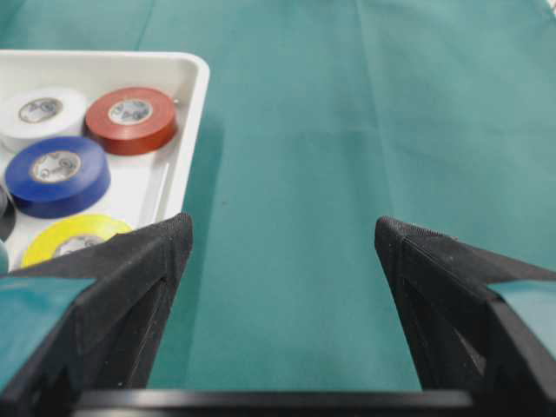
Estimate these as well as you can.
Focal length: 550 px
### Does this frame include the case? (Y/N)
Y

